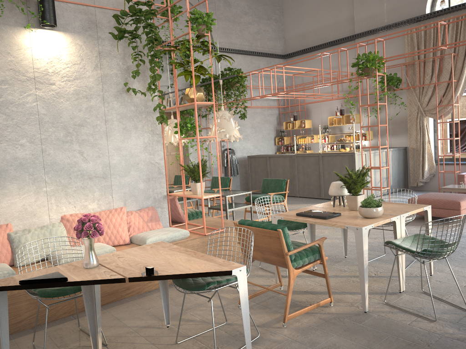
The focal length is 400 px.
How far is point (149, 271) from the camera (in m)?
2.725
